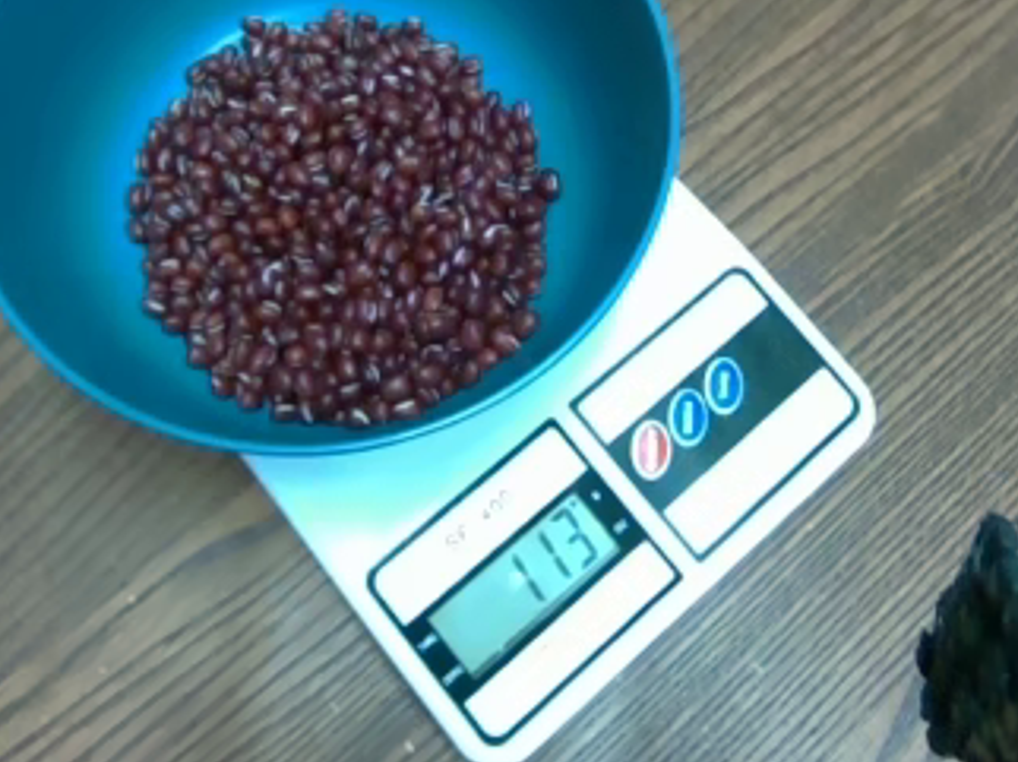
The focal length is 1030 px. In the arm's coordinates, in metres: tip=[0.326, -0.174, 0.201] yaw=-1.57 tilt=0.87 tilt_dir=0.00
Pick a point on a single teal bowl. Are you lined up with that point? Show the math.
Single teal bowl: at (58, 42)
Where the gripper would land if it went straight down: (461, 654)
Gap right in the picture ≈ -0.105 m
Gap up in the picture ≈ 0.143 m
Picture right, in the arm's axes = (cos(yaw), sin(yaw)) = (cos(-1.57), sin(-1.57)) = (0.001, -1.000)
Picture up, in the arm's axes = (-sin(yaw), cos(yaw)) = (1.000, 0.001)
Move = gap right * picture right + gap up * picture up = -0.105 * (0.001, -1.000) + 0.143 * (1.000, 0.001) = (0.143, 0.105) m
New position = tip + move = (0.326, -0.174) + (0.143, 0.105) = (0.469, -0.069) m
Distance to move = sqrt(0.143^2 + 0.105^2) = 0.177 m
Lined up (within 0.02 m)? 0.177 >= 0.02, so no
